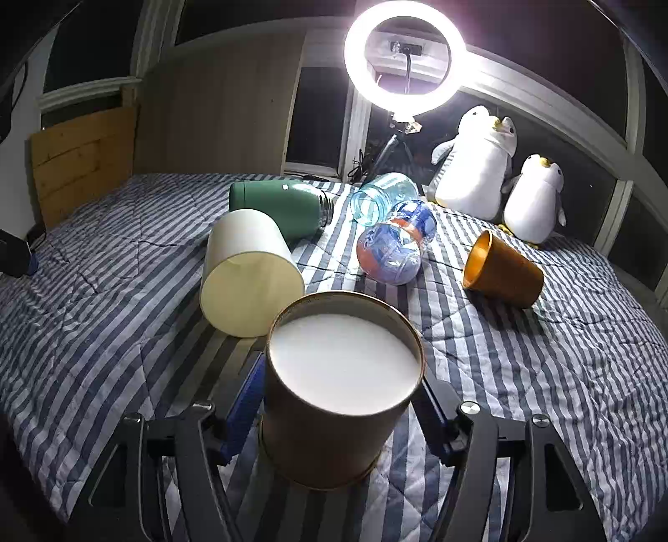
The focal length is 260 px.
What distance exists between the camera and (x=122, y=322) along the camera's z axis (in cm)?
16.7

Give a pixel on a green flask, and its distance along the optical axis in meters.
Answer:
[279, 204], 0.274 meters

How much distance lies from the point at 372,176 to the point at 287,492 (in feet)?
1.75

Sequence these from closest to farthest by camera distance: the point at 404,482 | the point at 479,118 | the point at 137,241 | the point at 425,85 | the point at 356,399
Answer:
1. the point at 356,399
2. the point at 404,482
3. the point at 137,241
4. the point at 479,118
5. the point at 425,85

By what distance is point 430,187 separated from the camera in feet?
1.84

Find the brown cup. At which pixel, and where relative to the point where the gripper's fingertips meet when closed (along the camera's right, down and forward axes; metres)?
(340, 388), offset (0.000, -0.008, -0.060)

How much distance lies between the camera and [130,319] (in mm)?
173

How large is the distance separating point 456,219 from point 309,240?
31.9 centimetres

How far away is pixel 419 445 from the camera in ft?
0.43

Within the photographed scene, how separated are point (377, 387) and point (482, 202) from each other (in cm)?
55.8

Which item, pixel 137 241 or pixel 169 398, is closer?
pixel 169 398

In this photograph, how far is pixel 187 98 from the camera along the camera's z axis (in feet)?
1.54

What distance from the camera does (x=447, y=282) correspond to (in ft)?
0.91

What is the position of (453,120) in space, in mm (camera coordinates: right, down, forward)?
(293, -419, 492)

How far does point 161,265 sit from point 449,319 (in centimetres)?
30.9

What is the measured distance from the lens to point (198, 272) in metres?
0.24

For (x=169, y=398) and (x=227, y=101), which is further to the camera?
(x=227, y=101)

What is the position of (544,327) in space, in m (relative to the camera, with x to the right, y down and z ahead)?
(0.248, 0.046, 0.229)

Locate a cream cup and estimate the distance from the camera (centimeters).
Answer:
[250, 271], 15.6 centimeters

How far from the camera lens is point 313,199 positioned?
0.960 ft

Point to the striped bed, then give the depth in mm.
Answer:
(543, 375), 173 mm
